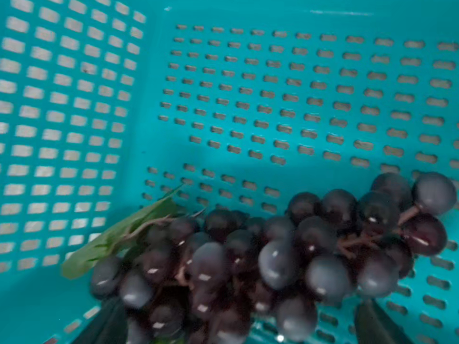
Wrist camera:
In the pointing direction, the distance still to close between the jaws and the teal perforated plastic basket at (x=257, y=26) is 15 centimeters.
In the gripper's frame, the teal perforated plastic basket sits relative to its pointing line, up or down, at 5 centimeters up.
